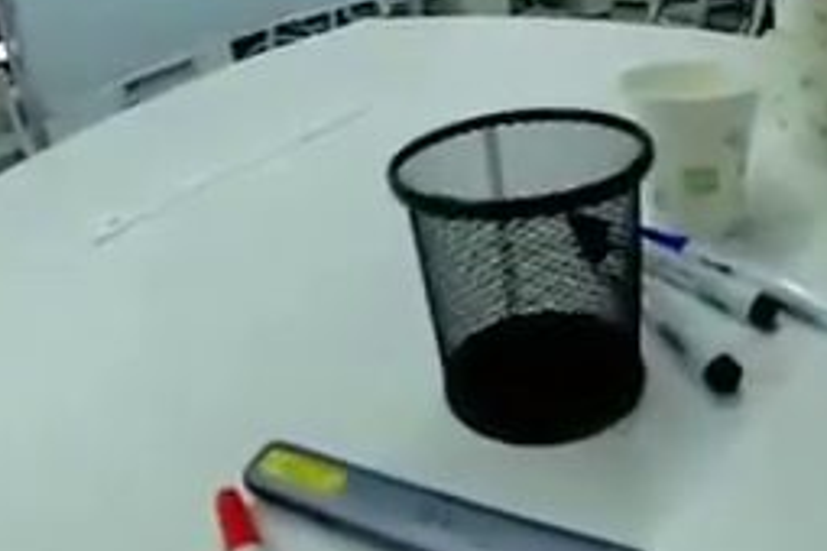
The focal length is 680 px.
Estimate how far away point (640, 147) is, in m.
0.21
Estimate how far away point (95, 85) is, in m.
1.10
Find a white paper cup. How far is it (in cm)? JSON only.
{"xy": [692, 108], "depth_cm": 29.6}
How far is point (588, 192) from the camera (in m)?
0.19
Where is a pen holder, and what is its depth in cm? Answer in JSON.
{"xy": [520, 202], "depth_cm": 18.6}
